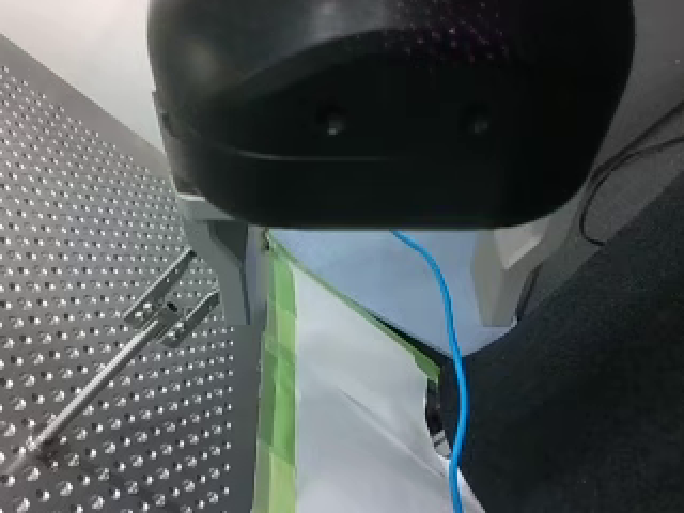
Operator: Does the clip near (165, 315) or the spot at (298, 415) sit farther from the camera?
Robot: spot at (298, 415)
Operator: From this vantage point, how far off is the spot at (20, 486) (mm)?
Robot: 330
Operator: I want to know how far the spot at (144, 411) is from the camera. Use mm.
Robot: 437
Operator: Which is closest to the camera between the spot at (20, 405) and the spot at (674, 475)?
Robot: spot at (20, 405)
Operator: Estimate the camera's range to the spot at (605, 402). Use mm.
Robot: 738
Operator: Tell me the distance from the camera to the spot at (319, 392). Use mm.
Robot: 643
